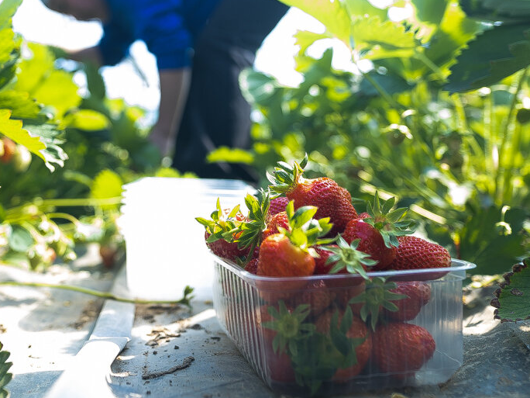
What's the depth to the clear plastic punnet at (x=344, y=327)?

approximately 38.9 centimeters

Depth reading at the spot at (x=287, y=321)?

approximately 39.1 centimeters

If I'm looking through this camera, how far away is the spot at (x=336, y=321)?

approximately 39.0 centimeters

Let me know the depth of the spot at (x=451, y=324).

approximately 43.2 centimeters

